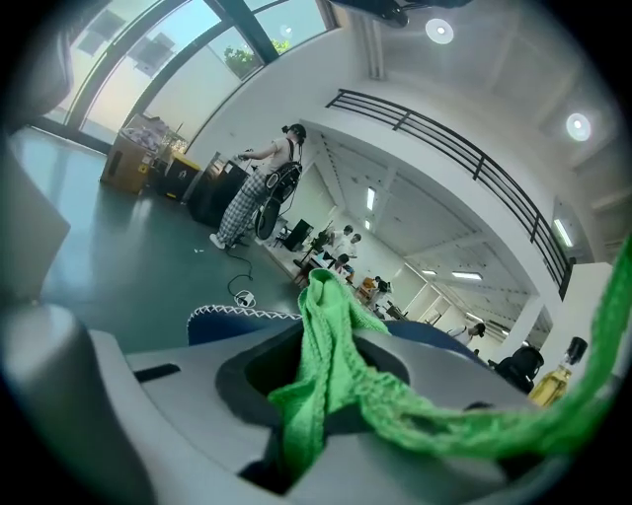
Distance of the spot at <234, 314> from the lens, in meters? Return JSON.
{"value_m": 0.13}
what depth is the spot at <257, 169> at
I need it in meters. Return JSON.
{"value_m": 1.33}
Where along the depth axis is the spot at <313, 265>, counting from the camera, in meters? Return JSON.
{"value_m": 2.03}
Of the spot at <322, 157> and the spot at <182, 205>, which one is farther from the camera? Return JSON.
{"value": "spot at <322, 157>"}
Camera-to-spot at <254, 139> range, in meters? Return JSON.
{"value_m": 2.09}
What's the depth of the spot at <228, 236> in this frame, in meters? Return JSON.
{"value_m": 1.46}
